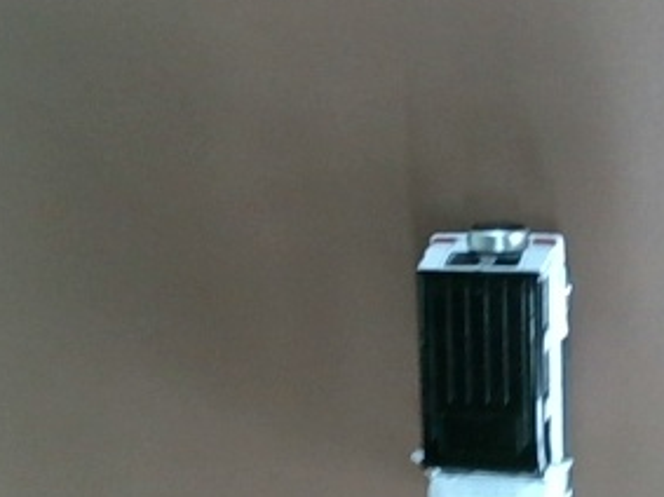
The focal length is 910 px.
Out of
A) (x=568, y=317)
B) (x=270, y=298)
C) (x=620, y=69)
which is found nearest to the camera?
(x=620, y=69)

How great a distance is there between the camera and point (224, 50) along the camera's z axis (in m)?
0.36

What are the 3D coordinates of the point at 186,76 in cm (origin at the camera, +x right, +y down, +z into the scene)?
(-5.7, -6.9, 36.8)

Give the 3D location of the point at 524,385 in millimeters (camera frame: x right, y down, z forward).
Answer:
(62, 44, 290)

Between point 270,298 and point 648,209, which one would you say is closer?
point 648,209

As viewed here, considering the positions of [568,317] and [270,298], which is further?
[270,298]

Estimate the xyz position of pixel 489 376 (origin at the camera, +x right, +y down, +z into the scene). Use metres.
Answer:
(0.051, 0.041, 0.293)

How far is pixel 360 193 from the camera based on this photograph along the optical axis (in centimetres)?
35.3

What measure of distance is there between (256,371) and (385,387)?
0.05 m

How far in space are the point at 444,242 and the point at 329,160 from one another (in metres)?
0.07

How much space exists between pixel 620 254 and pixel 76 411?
0.790ft

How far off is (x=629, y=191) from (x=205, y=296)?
0.574ft

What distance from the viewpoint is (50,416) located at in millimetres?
416

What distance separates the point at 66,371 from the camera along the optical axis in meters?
0.41

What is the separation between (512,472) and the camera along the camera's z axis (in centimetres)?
29.7

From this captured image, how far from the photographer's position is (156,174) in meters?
0.38

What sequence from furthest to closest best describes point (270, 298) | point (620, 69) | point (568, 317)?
point (270, 298)
point (568, 317)
point (620, 69)

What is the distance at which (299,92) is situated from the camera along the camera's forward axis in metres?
0.35

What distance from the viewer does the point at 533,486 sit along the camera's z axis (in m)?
0.31

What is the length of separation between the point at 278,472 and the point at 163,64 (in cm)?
17.2

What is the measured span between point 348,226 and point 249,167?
46mm

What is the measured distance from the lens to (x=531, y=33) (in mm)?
321
